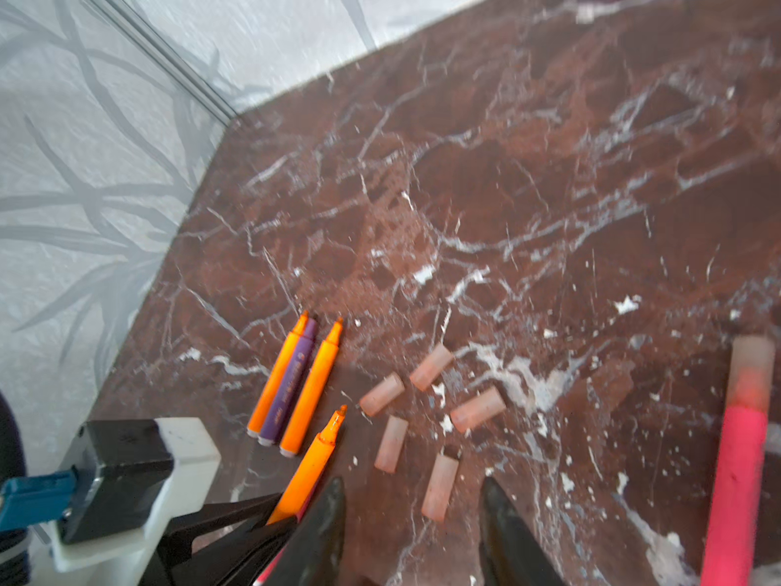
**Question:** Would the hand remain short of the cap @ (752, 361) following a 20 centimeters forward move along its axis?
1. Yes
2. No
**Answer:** 2

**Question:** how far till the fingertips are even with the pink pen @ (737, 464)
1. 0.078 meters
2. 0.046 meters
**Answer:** 2

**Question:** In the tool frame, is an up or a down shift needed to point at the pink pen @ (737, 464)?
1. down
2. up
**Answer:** 1

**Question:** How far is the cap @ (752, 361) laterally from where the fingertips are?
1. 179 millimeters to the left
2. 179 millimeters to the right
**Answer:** 2

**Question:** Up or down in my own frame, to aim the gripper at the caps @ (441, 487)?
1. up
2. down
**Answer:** 2

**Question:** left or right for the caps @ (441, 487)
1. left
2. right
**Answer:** 2

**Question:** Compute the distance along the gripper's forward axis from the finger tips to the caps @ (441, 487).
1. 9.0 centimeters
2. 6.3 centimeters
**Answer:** 1

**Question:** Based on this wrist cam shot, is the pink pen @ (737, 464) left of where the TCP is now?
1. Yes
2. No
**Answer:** 2

